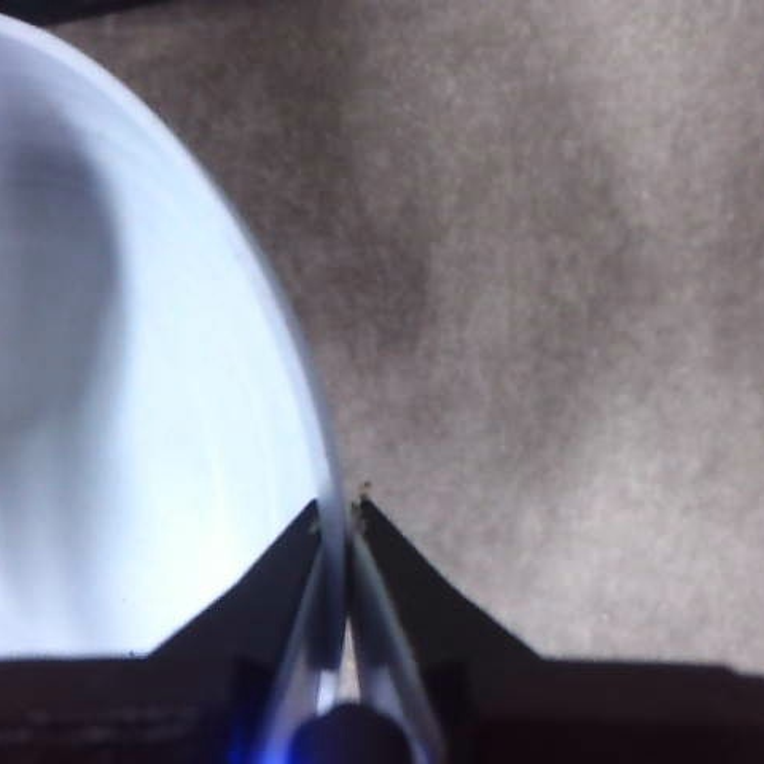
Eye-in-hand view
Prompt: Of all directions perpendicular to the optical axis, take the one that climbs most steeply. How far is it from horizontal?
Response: 27 deg

